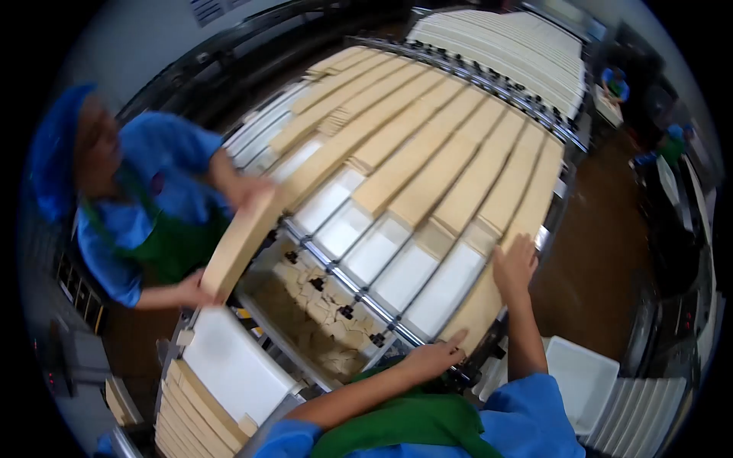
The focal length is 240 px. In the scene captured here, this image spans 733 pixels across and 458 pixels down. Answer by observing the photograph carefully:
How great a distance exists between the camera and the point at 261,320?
88.1cm

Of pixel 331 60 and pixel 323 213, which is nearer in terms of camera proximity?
pixel 323 213

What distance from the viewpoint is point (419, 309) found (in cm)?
50.2

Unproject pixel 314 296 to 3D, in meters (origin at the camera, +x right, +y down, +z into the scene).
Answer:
(-0.259, 0.252, 0.980)

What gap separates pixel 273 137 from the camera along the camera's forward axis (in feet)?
2.311

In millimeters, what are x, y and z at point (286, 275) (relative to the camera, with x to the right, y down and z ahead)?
(-395, 165, 998)

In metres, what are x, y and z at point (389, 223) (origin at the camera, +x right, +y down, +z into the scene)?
(0.039, -0.037, 0.584)

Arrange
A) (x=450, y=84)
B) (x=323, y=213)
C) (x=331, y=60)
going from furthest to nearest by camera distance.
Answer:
(x=331, y=60) > (x=450, y=84) > (x=323, y=213)

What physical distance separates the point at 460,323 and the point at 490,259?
16.5cm

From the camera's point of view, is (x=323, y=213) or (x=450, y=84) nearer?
(x=323, y=213)

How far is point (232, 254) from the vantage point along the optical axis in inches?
18.21

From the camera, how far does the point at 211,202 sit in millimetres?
550

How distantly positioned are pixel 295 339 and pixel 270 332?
0.122 meters

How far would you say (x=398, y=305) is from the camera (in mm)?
521

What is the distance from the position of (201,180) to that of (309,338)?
0.726 metres

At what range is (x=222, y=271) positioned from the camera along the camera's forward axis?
1.534ft

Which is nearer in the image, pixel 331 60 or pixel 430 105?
pixel 430 105

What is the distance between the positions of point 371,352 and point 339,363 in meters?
0.147

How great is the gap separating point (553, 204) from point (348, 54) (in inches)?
41.05

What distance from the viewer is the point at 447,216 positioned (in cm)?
53.1

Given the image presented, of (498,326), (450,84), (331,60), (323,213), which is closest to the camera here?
(498,326)

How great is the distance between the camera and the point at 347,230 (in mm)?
587

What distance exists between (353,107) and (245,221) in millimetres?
511
